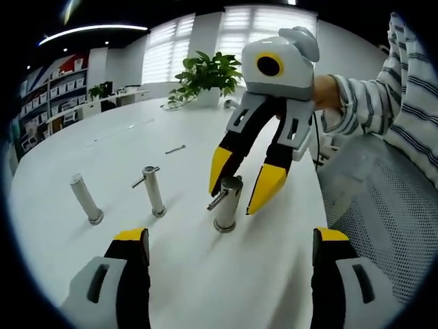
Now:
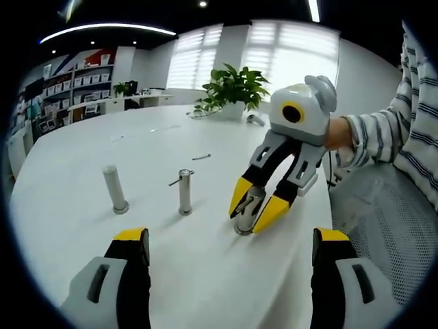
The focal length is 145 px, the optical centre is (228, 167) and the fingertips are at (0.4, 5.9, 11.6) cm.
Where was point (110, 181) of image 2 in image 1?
[78, 191]
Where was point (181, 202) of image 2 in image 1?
[152, 203]
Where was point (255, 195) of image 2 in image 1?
[229, 188]
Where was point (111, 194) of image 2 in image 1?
[83, 204]
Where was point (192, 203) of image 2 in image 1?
[165, 202]
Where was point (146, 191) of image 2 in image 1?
[119, 195]
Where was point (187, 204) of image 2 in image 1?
[158, 204]
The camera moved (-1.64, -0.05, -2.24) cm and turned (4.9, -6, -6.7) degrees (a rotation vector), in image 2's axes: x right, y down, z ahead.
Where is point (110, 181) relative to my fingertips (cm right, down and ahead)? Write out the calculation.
Same point in image 1: (78, 191)
Lens distortion: too large to triangulate
Depth ≈ 12.7 cm
Right of the camera ≈ -13.7 cm
Down from the camera ≈ 1.6 cm
From the fingertips = (right, down, depth) - fingertips = (-13.7, 1.6, 12.7) - (0.4, 5.9, 11.6) = (-14.1, -4.3, 1.1) cm
Between the fingers? no
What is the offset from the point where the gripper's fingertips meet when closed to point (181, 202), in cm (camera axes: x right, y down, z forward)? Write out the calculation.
Same point in image 1: (152, 203)
Lens distortion: too large to triangulate
Depth ≈ 17.4 cm
Right of the camera ≈ -6.0 cm
Down from the camera ≈ 4.4 cm
From the fingertips = (right, down, depth) - fingertips = (-6.0, 4.4, 17.4) - (0.4, 5.9, 11.6) = (-6.4, -1.5, 5.8) cm
Between the fingers? no
